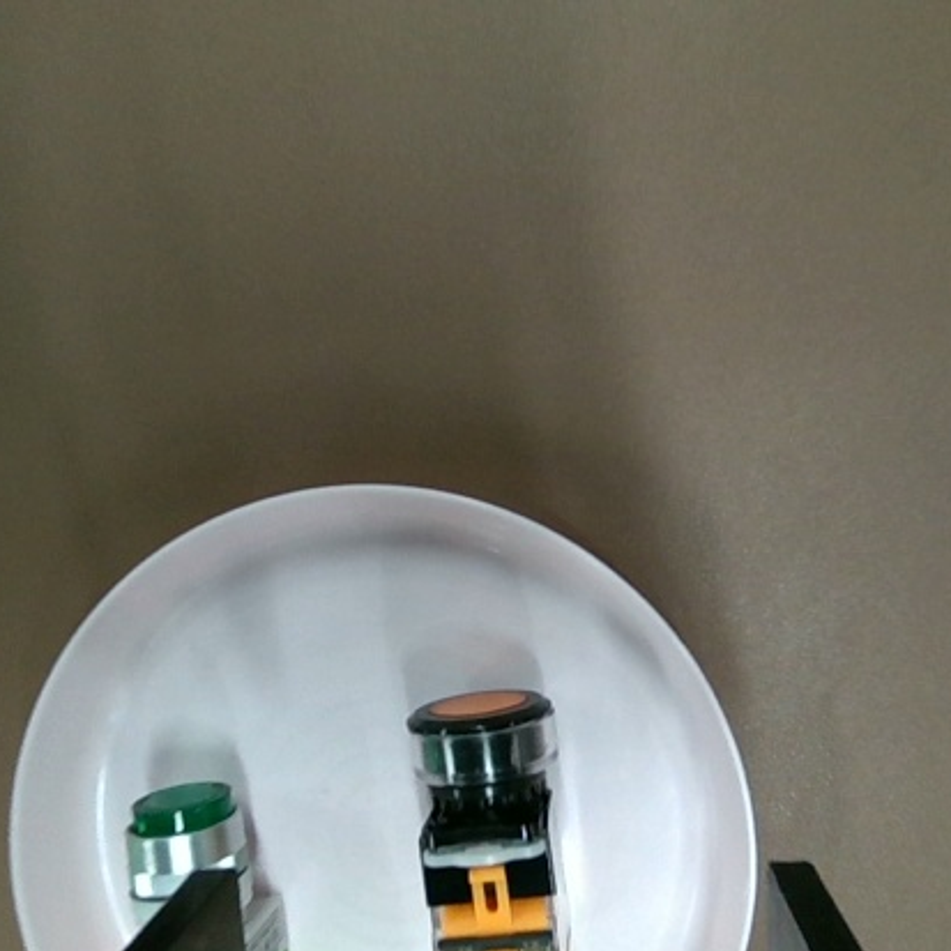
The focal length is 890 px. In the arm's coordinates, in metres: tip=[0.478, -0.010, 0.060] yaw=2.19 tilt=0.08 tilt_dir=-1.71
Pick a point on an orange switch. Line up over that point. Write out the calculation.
Orange switch: pixel (491, 848)
Spot straight below the gripper: (522, 812)
Gap right in the image ≈ -0.006 m
Gap up in the image ≈ -0.007 m
Image right, in the arm's axes = (cos(yaw), sin(yaw)) = (cos(2.19), sin(2.19)) = (-0.580, 0.814)
Image up, in the arm's axes = (-sin(yaw), cos(yaw)) = (-0.814, -0.580)
Move = gap right × image right + gap up × image up = -0.006 × (-0.580, 0.814) + (-0.007) × (-0.814, -0.580) = (0.009, -0.001) m
Target = tip + move = (0.478, -0.010) + (0.009, -0.001) = (0.487, -0.011) m
Length of the move = √(0.009² + (-0.001)²) = 0.009 m
Lined up already (within 0.02 m)? 0.009 < 0.02, so yes
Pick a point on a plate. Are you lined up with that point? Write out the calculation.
Plate: pixel (374, 530)
Spot straight below the gripper: (522, 812)
Gap right in the image ≈ -0.038 m
Gap up in the image ≈ 0.063 m
Image right, in the arm's axes = (cos(yaw), sin(yaw)) = (cos(2.19), sin(2.19)) = (-0.580, 0.814)
Image up, in the arm's axes = (-sin(yaw), cos(yaw)) = (-0.814, -0.580)
Move = gap right × image right + gap up × image up = -0.038 × (-0.580, 0.814) + 0.063 × (-0.814, -0.580) = (-0.029, -0.067) m
Target = tip + move = (0.478, -0.010) + (-0.029, -0.067) = (0.449, -0.077) m
Length of the move = √((-0.029)² + (-0.067)²) = 0.073 m
Lined up (within 0.02 m)? 0.073 ≥ 0.02, so no
